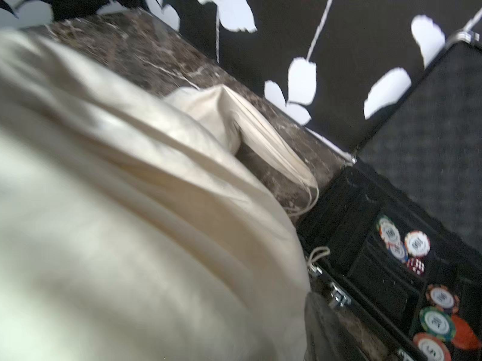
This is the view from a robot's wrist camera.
Q: Say the move that gets the fingers lined up with the black case at column 476, row 102. Answer in centimetres. Leave out the unit. Positive means right and up.
A: +29, +6
Q: How far in front of the end effector tip, along its axis, is the black case at column 476, row 102 in centimetres? Leave out the unit.
A: 23
